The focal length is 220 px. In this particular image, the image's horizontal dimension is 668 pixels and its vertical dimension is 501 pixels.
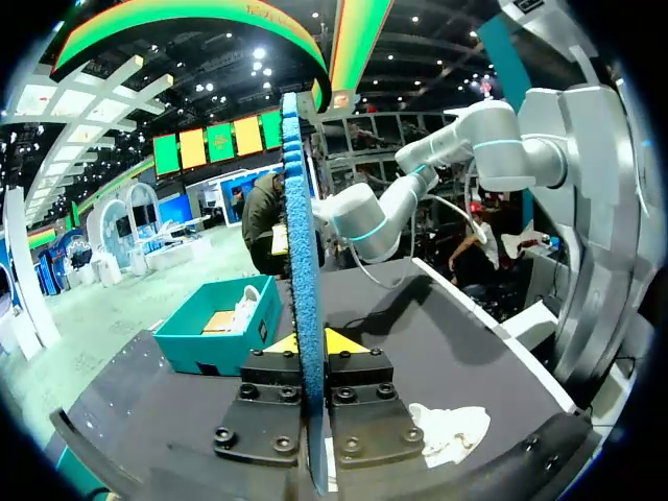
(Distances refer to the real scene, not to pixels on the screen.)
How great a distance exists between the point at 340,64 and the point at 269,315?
18.839ft

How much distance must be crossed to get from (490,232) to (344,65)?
16.356ft

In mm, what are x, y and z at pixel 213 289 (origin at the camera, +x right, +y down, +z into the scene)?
(-439, 153, 768)

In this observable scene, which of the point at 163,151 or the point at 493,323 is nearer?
the point at 493,323

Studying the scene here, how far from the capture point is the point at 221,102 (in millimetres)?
5274

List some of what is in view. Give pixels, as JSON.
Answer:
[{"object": "sneaker", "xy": [448, 429]}, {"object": "insole", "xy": [302, 261]}]

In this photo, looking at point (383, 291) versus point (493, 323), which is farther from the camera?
point (383, 291)

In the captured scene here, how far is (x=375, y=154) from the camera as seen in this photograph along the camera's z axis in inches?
88.67

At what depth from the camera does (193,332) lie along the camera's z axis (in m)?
0.614

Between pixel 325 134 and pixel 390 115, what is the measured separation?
2.623ft

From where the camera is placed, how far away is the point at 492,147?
0.293 metres

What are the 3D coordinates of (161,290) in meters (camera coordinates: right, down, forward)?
(-3.136, 0.770, 3.276)

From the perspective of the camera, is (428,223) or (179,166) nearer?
(428,223)

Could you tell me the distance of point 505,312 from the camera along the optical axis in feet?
4.148

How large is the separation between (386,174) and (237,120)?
6439 millimetres

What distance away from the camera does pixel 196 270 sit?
4.049 meters

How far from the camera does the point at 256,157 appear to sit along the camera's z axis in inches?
273.14

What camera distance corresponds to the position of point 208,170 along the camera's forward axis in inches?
254.07
